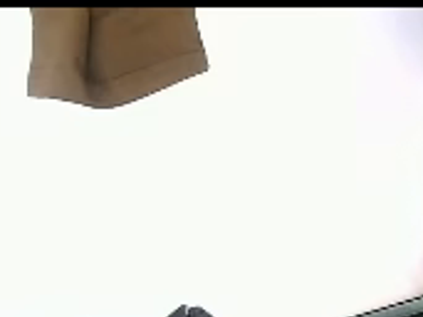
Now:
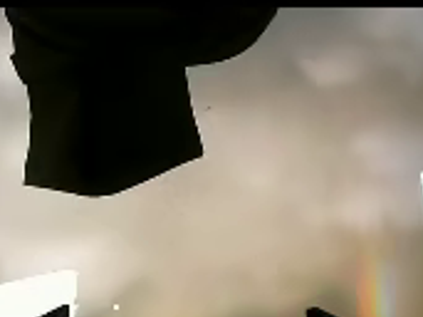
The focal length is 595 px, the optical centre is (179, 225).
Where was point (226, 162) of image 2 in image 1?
[228, 81]
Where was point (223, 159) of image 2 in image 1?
[226, 78]
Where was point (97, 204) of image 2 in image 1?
[97, 122]
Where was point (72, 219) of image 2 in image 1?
[73, 137]
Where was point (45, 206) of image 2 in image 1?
[45, 123]
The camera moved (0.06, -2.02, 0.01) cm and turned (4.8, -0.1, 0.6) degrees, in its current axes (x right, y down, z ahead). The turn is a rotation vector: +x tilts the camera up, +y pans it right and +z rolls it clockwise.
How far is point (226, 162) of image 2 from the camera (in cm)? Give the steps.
In image 1: (228, 81)
Lens distortion: small
Without the rotation = (228, 81) rotated by (-4.8, 0.1, -0.6) degrees = (227, 132)
Disparity in y = 132 - 162 = -30 px
Pixels from centre = 132 - 225 = -93 px
Depth = (focal length × move down - pixels from centre × move ahead) / disparity = (595 × (-2.02) - (-93) × 0.01) / (-30) = (-1201.9 - (-0.93)) / (-30) = -1200.97 / (-30) = 40.0 cm
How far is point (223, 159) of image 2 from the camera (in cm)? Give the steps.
In image 1: (226, 78)
Lens distortion: small
Without the rotation = (226, 78) rotated by (-4.8, 0.1, -0.6) degrees = (225, 129)
Disparity in y = 129 - 159 = -30 px
Pixels from centre = 129 - 225 = -96 px
Depth = (focal length × move down - pixels from centre × move ahead) / disparity = (595 × (-2.02) - (-96) × 0.01) / (-30) = (-1201.9 - (-0.96)) / (-30) = -1200.94 / (-30) = 40.0 cm
